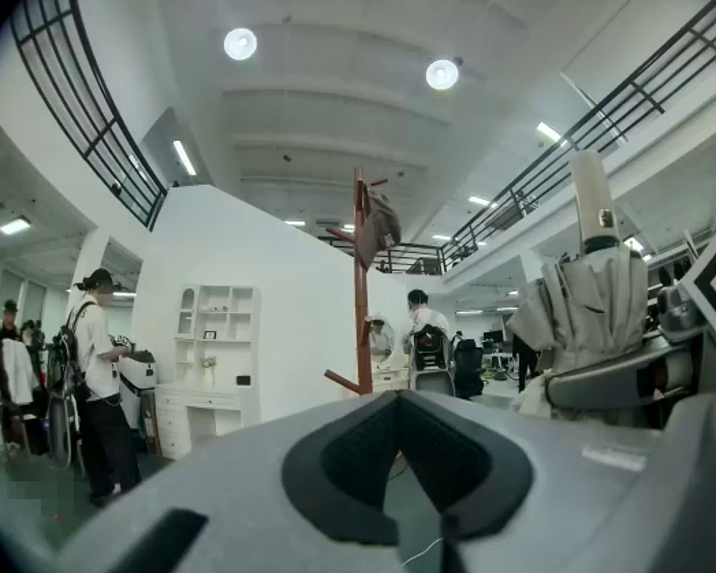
- The spot at (425, 137) — depth?
- 3.67 meters
- From where this photo was taken, how far away is the coat rack?
- 0.53 meters
- In this picture, how far from the camera is the spot at (507, 114)?
- 2.72 meters
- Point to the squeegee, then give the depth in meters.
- can't see any squeegee
